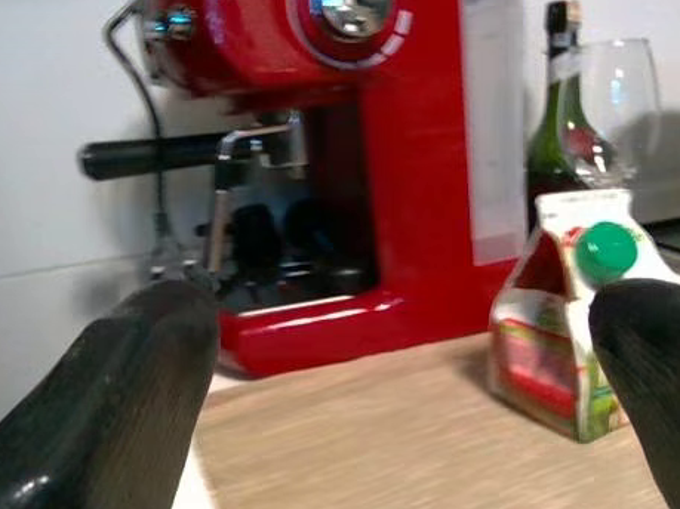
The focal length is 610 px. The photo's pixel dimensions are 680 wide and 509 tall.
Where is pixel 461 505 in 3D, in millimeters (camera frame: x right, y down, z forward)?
(51, 106, 253)

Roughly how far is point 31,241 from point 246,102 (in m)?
0.282

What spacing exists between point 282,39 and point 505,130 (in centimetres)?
16.6

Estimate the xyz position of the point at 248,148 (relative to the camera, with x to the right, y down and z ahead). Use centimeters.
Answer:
(-6.0, -6.9, 39.9)

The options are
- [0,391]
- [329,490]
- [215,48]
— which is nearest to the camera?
[329,490]

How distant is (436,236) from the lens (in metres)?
0.404

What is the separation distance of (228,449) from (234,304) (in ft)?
0.433

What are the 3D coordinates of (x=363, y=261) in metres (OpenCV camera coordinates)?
(0.017, 0.005, 0.429)

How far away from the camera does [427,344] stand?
1.368ft

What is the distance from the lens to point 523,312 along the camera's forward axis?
1.022ft

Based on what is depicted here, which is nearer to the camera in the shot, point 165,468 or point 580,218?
point 165,468

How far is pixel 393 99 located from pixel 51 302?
383 millimetres

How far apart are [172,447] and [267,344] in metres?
0.308

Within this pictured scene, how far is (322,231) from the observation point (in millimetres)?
525

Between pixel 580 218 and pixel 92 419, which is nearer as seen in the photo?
pixel 92 419

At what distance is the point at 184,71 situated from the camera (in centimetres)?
38.4

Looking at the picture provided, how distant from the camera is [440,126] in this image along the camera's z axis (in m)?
0.389

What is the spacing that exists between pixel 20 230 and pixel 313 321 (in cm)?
32.4

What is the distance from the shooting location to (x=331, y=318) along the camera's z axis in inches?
15.62

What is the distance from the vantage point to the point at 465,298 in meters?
0.417

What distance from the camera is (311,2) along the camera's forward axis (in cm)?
35.0

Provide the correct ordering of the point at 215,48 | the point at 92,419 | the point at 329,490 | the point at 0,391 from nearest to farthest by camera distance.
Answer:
the point at 92,419, the point at 329,490, the point at 215,48, the point at 0,391

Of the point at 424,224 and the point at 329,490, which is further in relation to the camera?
the point at 424,224
